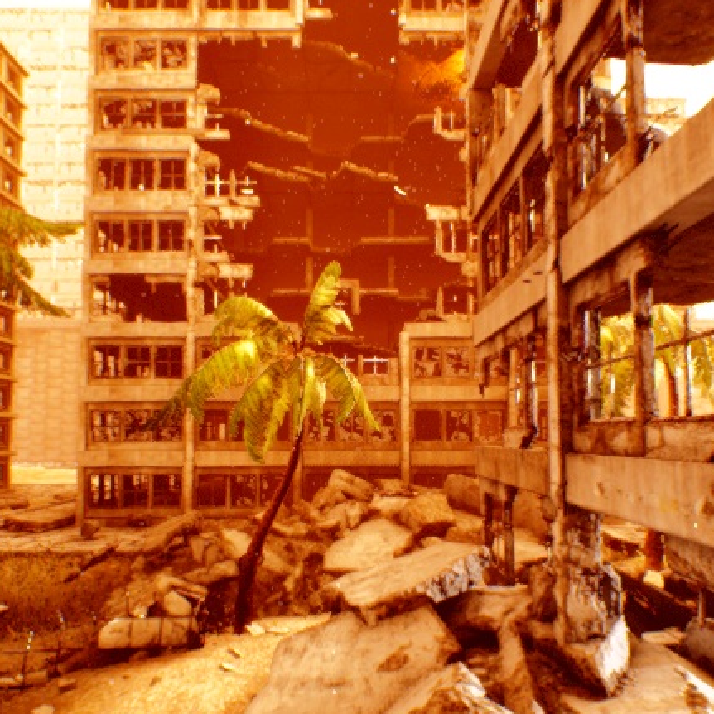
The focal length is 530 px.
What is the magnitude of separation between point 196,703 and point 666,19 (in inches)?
460

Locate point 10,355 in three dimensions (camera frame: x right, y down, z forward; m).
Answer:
(-29.24, 0.09, 44.72)

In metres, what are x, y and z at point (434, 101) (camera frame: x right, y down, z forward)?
(4.64, -15.00, 33.34)

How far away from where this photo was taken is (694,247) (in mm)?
6527

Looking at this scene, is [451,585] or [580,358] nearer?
[580,358]

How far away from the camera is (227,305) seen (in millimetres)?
12860

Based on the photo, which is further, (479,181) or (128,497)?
(128,497)

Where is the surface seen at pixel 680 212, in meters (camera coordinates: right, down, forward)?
(3.02, -1.31, 5.14)

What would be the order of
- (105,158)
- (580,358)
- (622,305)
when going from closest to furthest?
(580,358) → (622,305) → (105,158)

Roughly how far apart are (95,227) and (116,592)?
17553 mm

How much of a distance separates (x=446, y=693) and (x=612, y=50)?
853 cm

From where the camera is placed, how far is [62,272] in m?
81.0

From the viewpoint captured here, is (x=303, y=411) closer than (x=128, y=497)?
Yes

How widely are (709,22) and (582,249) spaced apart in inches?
136

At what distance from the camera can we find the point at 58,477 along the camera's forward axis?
171ft

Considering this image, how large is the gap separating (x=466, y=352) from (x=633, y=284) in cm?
2534

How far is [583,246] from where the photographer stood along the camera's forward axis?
6867 mm

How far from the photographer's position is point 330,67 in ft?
99.7

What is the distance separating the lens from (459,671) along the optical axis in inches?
238

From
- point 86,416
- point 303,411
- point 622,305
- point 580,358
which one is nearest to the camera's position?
point 580,358

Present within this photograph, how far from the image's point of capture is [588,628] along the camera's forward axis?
6.84m

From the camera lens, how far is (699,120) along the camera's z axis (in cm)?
472

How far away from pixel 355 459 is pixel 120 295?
15.5 metres
